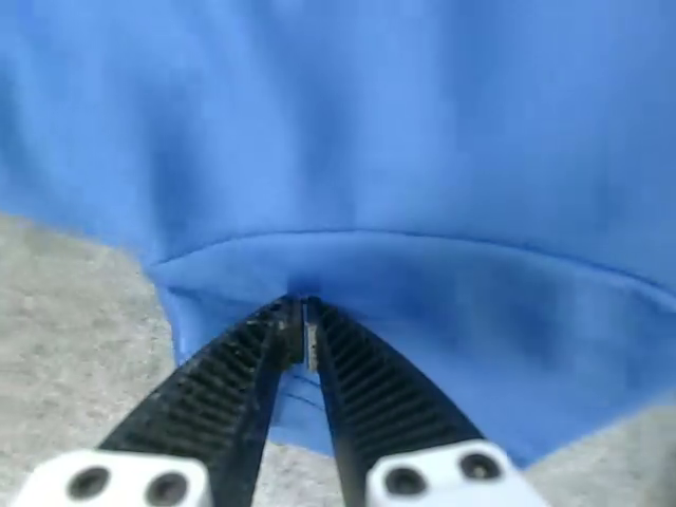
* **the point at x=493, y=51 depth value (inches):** 3.9
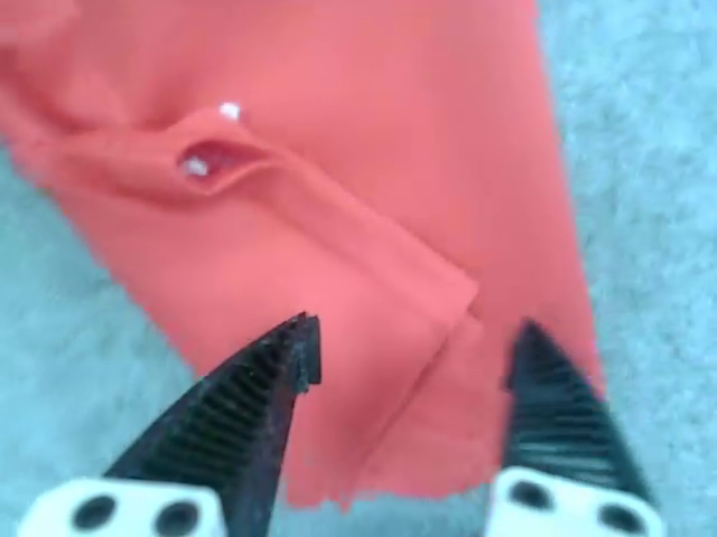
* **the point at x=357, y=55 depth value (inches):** 5.4
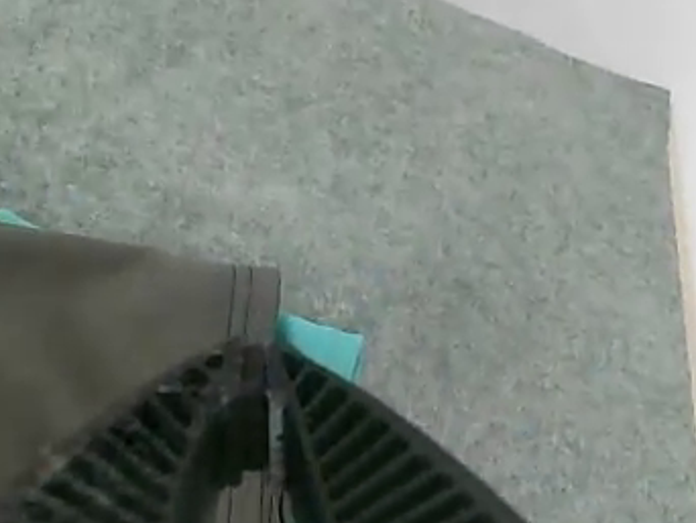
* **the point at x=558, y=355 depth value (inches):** 18.9
